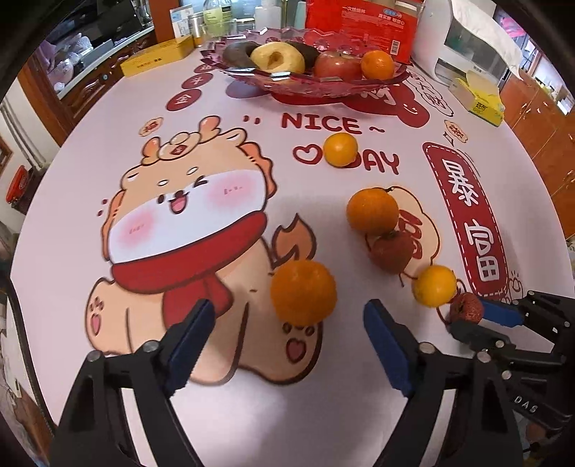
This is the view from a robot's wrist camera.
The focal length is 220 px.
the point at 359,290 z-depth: 6.0 inches
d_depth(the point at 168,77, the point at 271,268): 5.4 inches
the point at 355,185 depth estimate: 7.4 inches
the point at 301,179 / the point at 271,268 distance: 3.3 inches
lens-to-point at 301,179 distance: 7.4 inches
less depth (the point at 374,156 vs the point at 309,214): the point at 309,214
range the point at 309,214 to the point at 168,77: 16.1 inches
